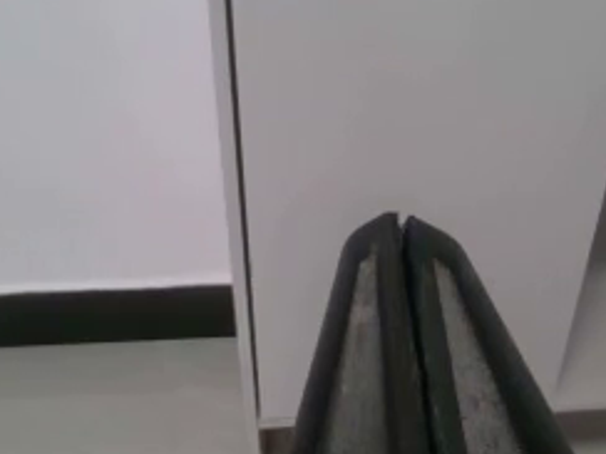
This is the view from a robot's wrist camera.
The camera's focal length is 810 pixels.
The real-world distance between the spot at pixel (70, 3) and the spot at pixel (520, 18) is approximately 0.430 m.
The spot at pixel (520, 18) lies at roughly 0.481 m from the camera.
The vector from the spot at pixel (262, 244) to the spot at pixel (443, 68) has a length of 0.167 m.
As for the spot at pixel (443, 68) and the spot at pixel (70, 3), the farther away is the spot at pixel (70, 3).
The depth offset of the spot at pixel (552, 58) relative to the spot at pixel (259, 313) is -0.088 m.
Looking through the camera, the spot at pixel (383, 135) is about 0.515 m away.
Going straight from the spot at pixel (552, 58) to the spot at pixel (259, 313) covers 0.264 m.
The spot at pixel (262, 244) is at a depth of 0.552 m.
